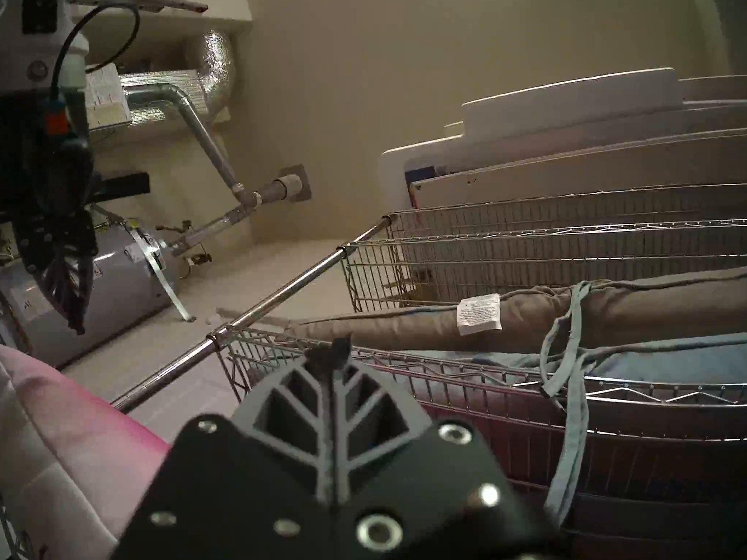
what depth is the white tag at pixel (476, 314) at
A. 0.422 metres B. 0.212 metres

A. 0.422 metres

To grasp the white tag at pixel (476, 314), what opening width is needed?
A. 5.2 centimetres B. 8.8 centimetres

A. 5.2 centimetres

